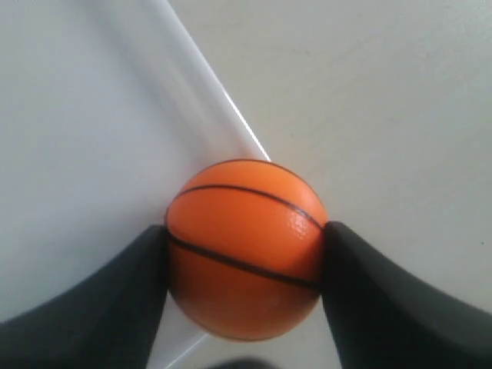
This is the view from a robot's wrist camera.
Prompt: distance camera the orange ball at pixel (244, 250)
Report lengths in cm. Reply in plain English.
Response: The z-distance from the camera to the orange ball at pixel (244, 250) is 10.3 cm.

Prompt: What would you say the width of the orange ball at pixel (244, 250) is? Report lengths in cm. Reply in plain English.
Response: The width of the orange ball at pixel (244, 250) is 4.4 cm.

